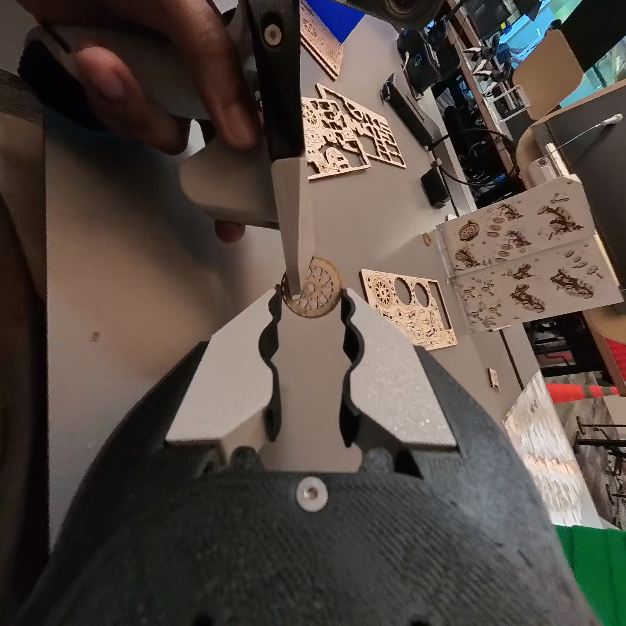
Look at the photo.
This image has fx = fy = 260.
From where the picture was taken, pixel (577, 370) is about 152.3 centimeters away.
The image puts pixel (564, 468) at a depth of 46.4 centimeters.
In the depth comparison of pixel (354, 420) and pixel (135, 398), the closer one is pixel (354, 420).
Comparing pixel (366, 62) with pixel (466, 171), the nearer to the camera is pixel (366, 62).
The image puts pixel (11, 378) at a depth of 10.1 centimeters.
